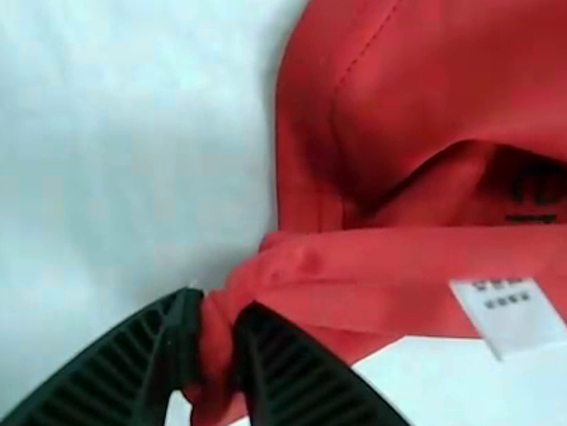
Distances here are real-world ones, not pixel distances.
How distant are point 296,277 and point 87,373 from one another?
0.173ft

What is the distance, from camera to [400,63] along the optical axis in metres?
0.14

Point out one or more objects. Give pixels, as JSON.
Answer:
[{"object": "small white tag", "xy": [509, 312]}]

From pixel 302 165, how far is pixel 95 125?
5.2cm

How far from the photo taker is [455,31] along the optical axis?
14.2cm

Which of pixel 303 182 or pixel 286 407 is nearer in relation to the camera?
pixel 286 407

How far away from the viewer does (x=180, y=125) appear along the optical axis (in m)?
0.15

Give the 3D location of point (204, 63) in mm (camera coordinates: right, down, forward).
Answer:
(-19, -35, 150)

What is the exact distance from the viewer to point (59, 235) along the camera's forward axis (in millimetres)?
164

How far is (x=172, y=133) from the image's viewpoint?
155mm

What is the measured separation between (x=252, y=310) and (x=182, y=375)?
0.02 meters

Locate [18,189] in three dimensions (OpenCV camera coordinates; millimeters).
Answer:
(-68, -6, 159)

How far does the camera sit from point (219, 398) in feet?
0.43

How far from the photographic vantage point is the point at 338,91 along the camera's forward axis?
0.471ft

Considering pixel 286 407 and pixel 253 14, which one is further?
pixel 253 14

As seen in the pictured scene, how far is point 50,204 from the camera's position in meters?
0.16

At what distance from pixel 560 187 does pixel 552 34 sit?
0.04 meters
